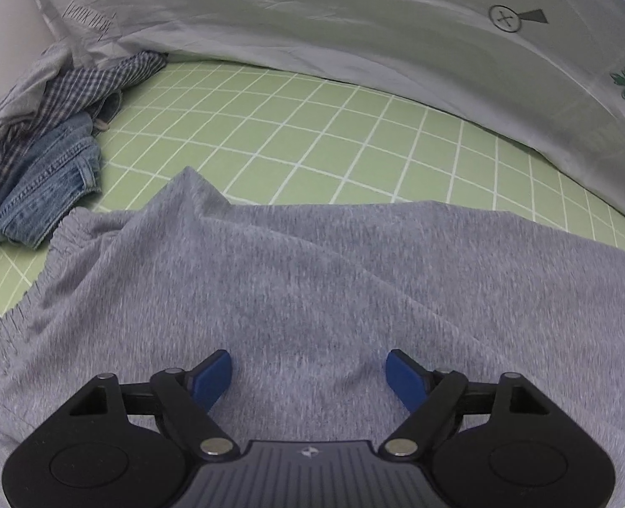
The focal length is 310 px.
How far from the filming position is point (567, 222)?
0.207 metres

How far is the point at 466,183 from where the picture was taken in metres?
0.225

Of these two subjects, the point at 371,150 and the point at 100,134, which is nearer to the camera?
the point at 371,150

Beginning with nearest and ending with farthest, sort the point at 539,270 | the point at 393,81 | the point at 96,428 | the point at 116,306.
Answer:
the point at 96,428
the point at 116,306
the point at 539,270
the point at 393,81

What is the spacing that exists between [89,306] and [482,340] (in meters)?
0.225

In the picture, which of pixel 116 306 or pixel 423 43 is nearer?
pixel 116 306

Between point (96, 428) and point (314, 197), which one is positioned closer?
point (96, 428)

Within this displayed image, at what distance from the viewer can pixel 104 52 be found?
14.28 inches

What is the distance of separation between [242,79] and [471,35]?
0.830ft

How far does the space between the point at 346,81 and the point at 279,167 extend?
153mm

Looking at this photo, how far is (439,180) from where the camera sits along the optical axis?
0.226 metres

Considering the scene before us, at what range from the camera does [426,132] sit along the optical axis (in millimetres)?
258

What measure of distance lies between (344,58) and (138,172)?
24.0 cm

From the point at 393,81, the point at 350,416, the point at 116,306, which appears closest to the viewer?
the point at 350,416

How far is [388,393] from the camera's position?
0.130 meters

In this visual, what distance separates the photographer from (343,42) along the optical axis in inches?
10.89

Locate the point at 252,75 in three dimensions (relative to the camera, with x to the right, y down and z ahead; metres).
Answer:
(-0.071, -0.215, 0.327)

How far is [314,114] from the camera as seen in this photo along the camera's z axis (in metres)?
0.274

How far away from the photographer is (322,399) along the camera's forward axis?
0.129m

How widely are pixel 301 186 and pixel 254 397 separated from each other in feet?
0.489

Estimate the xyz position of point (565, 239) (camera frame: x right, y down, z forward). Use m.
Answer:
(0.210, -0.018, 0.197)

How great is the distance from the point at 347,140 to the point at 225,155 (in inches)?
4.05

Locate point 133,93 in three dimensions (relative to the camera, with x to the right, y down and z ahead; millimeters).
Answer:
(-246, -229, 342)
